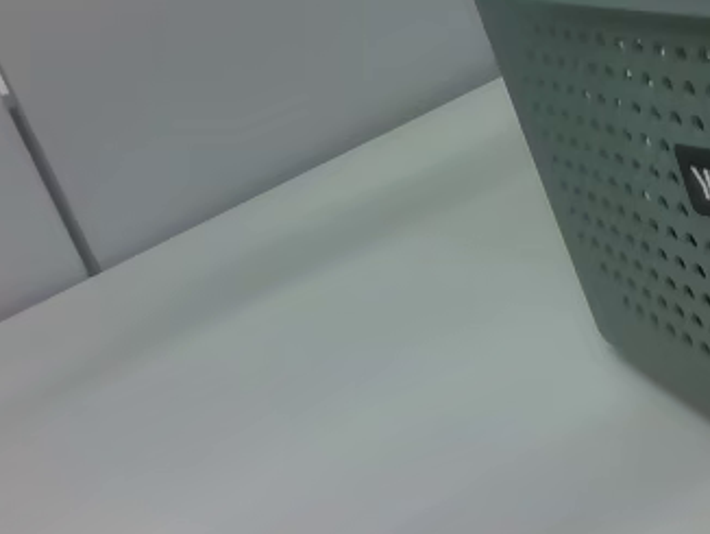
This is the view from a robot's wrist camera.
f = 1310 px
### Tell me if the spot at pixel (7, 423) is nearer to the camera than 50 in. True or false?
true

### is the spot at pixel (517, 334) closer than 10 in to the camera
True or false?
false

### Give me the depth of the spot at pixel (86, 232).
33.5 in

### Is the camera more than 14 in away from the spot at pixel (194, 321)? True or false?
true

